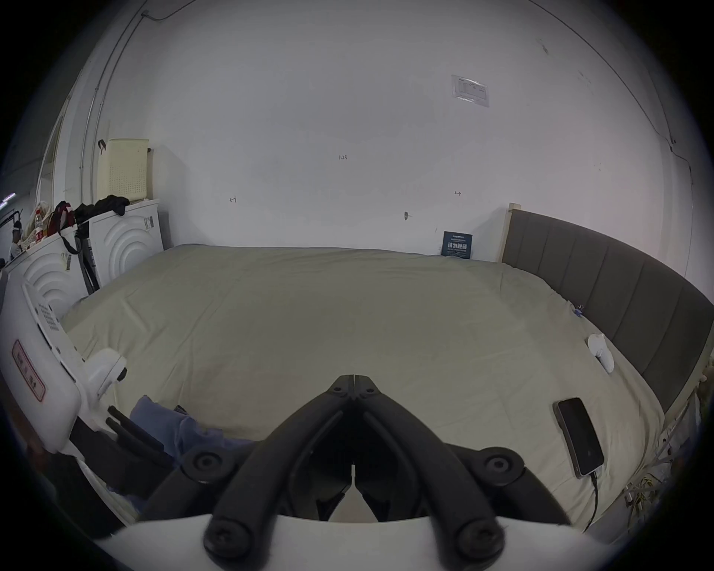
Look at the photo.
[request] Which one's further back, pixel x=536, y=215 or pixel x=323, y=373?
A. pixel x=536, y=215 B. pixel x=323, y=373
[reply] A
[request] Which one's further back, pixel x=440, y=249 or pixel x=261, y=333?
A. pixel x=440, y=249 B. pixel x=261, y=333
[reply] A
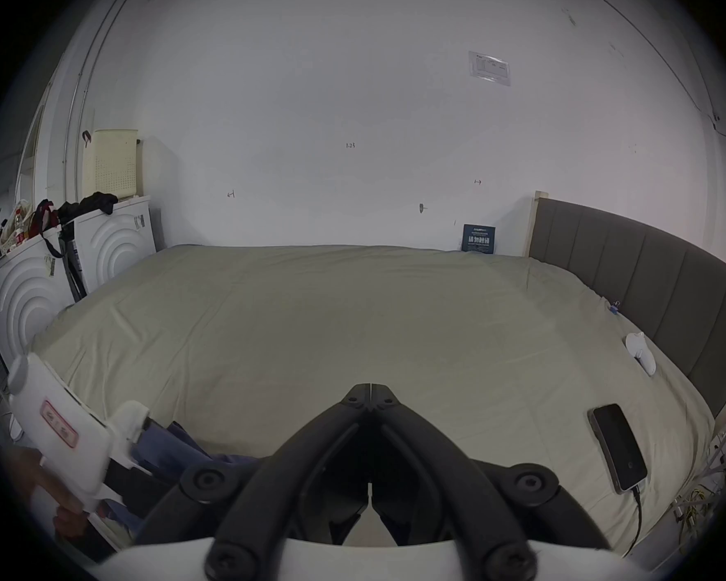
[request] Which one's further back, pixel x=379, y=102 or pixel x=182, y=375?
A. pixel x=379, y=102 B. pixel x=182, y=375
[reply] A
[request] Which one's further back, pixel x=193, y=184 or pixel x=492, y=157?
A. pixel x=492, y=157 B. pixel x=193, y=184
[reply] B
